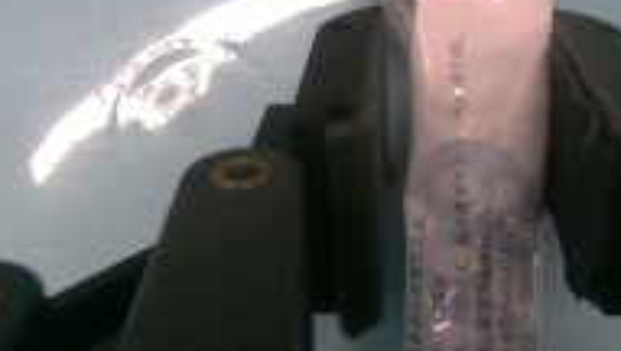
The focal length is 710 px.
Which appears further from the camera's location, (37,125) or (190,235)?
(37,125)

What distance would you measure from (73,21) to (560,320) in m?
0.088

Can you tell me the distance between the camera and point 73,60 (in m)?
0.114

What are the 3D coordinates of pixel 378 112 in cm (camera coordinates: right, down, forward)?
(0.8, -0.7, 7.8)

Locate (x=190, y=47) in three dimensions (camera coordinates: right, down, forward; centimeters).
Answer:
(-1.8, -2.0, 11.1)

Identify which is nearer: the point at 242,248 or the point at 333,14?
the point at 242,248

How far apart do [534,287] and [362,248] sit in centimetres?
2.3

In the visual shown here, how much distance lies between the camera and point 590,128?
76 mm

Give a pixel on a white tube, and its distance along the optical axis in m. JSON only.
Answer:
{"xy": [476, 73], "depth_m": 0.086}

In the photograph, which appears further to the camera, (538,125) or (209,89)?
(209,89)

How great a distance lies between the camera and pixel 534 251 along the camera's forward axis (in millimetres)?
84

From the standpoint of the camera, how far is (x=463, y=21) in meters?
0.086

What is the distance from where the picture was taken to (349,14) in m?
0.102

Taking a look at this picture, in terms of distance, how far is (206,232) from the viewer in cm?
6.8

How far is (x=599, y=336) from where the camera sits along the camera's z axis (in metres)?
0.106

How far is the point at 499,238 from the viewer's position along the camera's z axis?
0.274 ft
